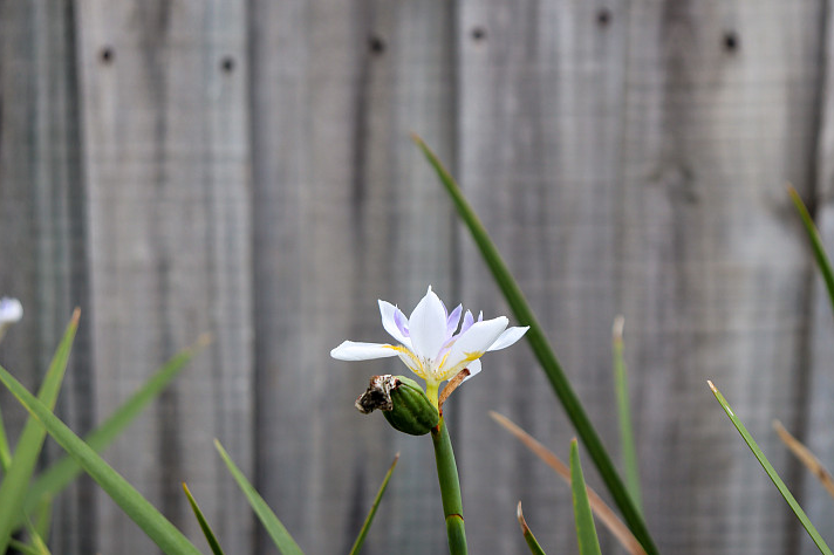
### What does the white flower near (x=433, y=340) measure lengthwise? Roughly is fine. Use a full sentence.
The estimated length of the white flower near (x=433, y=340) is 0.07 metres.

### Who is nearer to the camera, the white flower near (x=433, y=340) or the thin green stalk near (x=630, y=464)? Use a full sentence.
Between the thin green stalk near (x=630, y=464) and the white flower near (x=433, y=340), the nearer to the camera turns out to be the white flower.

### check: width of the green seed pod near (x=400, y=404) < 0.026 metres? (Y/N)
Y.

